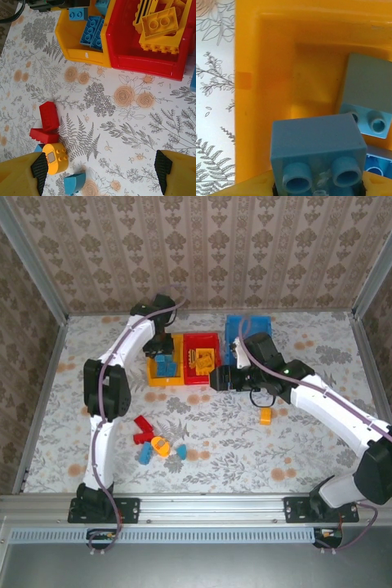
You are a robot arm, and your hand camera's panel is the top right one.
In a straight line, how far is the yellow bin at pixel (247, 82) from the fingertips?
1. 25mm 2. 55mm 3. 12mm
2.
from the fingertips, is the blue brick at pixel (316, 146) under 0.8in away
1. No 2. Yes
1.
